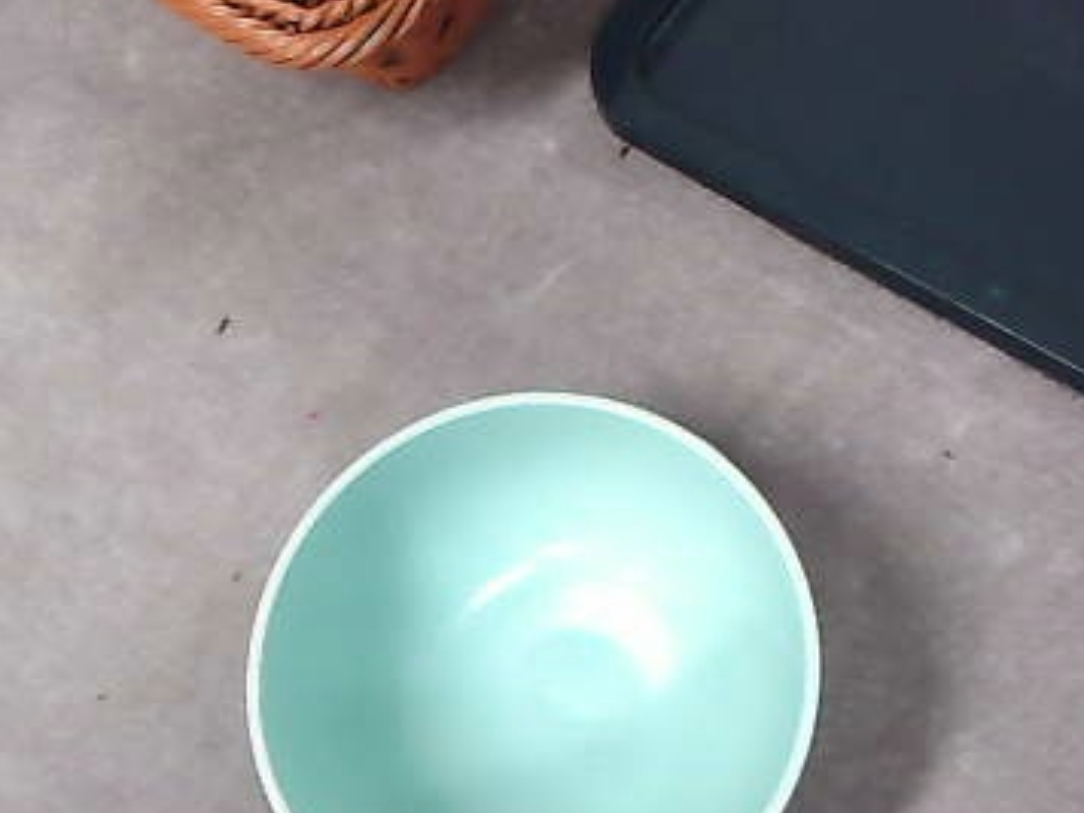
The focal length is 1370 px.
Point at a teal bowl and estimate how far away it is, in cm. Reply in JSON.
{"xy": [534, 671], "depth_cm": 33.2}
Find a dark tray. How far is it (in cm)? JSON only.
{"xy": [1027, 102], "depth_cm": 33.4}
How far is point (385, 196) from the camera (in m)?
0.392
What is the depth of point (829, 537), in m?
0.325
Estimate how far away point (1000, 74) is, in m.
0.339
